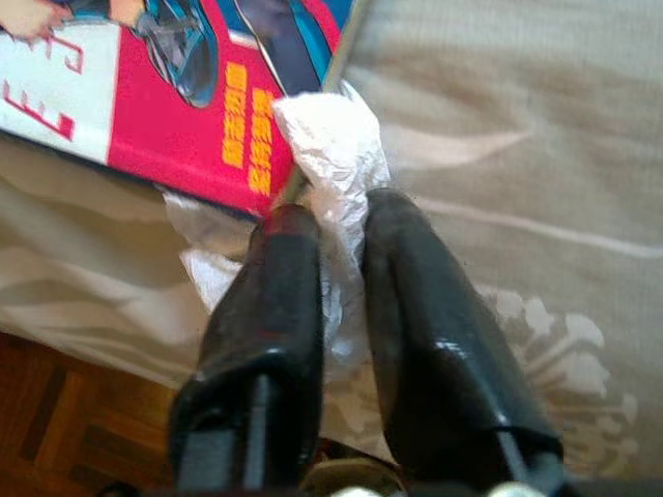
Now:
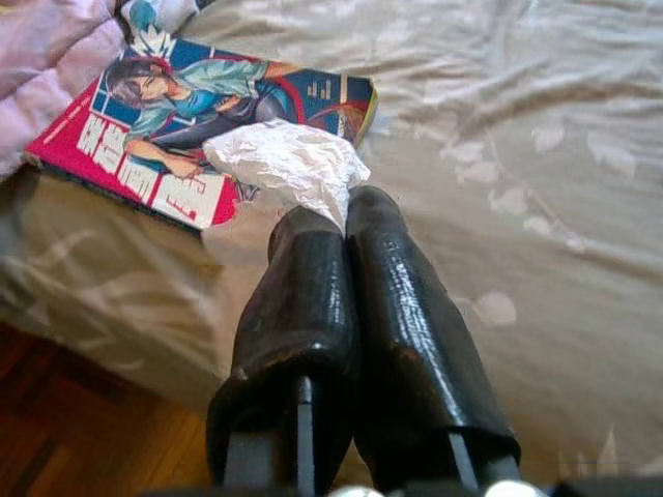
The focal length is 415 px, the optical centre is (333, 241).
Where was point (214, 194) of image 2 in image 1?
[106, 72]
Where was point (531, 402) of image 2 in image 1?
out of view
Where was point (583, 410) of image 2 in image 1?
out of view
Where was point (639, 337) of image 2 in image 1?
out of view
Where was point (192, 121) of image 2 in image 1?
out of view
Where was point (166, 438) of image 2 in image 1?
hidden
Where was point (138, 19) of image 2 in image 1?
out of view
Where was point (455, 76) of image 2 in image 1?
out of view
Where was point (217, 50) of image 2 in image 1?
out of view
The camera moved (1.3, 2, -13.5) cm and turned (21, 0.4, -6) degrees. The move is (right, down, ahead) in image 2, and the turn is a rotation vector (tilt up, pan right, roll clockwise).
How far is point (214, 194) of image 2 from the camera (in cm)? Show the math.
Match in image 1: (106, 72)
Lens distortion: small
Without the rotation = (106, 72) rotated by (-21, -0.4, 6) degrees = (131, 211)
Parallax in x = 131 - 214 = -83 px
Pixels from centre = 131 - 333 = -202 px
Depth = (focal length * move right - pixels from centre * move ahead) / parallax = (415 * 1.3 - (-202) * (-13.5)) / (-83) = (539.5 - 2727) / (-83) = -2187.5 / (-83) = 26.4 cm
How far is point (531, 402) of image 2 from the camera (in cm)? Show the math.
Match in image 1: out of view, so can't triangulate
Depth ≈ 21.5 cm
